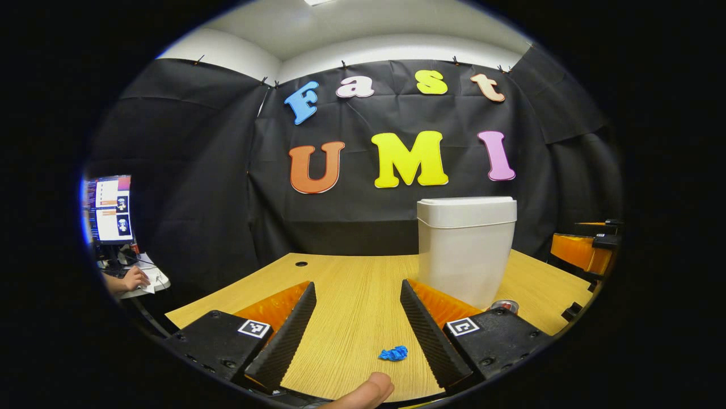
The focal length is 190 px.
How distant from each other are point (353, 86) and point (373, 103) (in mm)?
201

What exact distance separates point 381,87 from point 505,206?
3.196 ft

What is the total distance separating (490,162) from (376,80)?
81.7 cm

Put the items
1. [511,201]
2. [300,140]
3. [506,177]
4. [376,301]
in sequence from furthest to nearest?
[300,140] → [506,177] → [376,301] → [511,201]

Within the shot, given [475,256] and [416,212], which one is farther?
[416,212]

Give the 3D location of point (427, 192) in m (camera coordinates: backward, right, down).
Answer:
(-0.753, 0.288, -0.081)

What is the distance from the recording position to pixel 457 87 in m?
0.73

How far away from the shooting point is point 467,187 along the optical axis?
71.7 cm

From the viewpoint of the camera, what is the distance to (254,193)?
83.9 cm

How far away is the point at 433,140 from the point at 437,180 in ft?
0.75

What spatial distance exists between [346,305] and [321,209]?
1.728ft

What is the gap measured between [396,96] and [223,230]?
3.838 ft

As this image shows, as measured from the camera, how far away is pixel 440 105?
0.75 m

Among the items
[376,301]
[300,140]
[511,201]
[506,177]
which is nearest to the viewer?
[511,201]

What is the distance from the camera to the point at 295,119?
2.791ft

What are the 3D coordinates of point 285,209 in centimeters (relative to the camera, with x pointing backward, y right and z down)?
(-83.2, -37.3, 0.4)

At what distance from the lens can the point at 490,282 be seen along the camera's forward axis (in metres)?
0.26

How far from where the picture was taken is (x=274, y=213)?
83.5 cm

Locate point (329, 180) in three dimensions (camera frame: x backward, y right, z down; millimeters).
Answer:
(-827, -150, -149)

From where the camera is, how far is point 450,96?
29.23 inches

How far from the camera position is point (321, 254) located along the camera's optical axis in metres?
0.82
